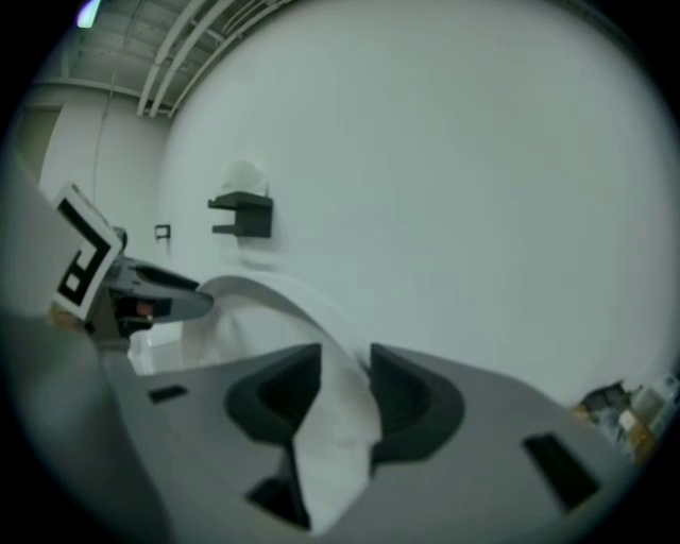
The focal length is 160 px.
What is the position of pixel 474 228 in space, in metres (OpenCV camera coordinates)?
(0.211, -0.060, 0.212)

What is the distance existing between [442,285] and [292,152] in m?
0.422

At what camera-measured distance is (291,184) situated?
330mm

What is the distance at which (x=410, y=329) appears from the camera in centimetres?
27.3

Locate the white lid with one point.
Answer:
(267, 303)

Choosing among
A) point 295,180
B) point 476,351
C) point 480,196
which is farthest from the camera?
point 295,180

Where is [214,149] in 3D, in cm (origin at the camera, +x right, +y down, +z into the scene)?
(-53.2, -48.1, 45.5)

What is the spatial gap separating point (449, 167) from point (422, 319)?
0.268 m

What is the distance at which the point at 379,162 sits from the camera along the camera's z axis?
254mm

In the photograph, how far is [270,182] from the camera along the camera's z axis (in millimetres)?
354

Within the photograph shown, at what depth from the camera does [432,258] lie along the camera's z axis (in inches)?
9.64

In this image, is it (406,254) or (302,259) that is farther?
(302,259)

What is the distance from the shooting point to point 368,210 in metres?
0.275

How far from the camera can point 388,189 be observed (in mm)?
257

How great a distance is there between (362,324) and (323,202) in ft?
0.849

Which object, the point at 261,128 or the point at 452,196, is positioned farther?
the point at 261,128

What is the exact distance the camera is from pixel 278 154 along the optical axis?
0.335 m

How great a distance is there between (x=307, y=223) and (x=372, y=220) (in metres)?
0.138
